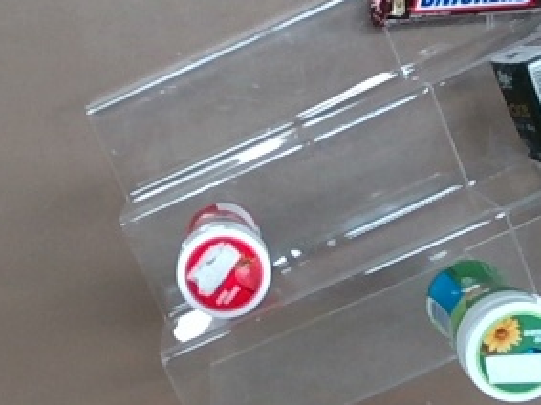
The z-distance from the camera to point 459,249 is 0.524 m.
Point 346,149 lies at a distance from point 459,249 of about 0.112 m.
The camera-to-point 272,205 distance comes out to 0.578 m.
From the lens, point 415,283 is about 0.513 m away.
